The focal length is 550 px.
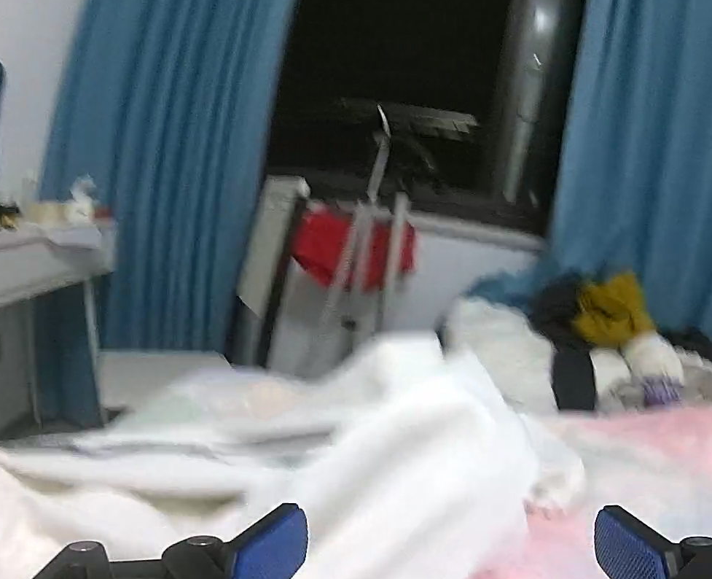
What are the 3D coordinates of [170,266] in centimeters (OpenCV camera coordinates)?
(-67.9, -10.1, 193.7)

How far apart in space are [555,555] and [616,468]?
250 millimetres

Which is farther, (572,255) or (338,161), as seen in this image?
(338,161)

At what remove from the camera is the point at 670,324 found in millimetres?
1800

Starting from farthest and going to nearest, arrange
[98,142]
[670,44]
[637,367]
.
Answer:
[98,142] → [670,44] → [637,367]

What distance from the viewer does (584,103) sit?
1636 millimetres

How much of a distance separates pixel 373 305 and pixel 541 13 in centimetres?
131.8

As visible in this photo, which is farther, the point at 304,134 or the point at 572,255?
the point at 304,134

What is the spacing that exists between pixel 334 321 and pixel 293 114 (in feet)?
2.685

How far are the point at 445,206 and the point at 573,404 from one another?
942 mm

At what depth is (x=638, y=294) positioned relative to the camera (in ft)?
5.151

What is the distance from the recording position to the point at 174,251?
192.3cm

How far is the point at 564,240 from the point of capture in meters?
1.706

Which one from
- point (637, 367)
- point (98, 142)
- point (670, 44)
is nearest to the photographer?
point (637, 367)

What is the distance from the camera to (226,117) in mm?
1858

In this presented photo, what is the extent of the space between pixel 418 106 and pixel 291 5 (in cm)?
62.6

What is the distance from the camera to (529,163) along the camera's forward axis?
1.988 metres

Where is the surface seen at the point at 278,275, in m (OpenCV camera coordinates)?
(-0.205, -0.040, 1.441)

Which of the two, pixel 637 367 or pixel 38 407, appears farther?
pixel 38 407

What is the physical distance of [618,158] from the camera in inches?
67.04

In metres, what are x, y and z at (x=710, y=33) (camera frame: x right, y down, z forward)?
(1.265, -1.053, 1.610)

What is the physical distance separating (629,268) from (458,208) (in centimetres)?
65.7

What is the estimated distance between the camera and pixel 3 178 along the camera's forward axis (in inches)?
65.26
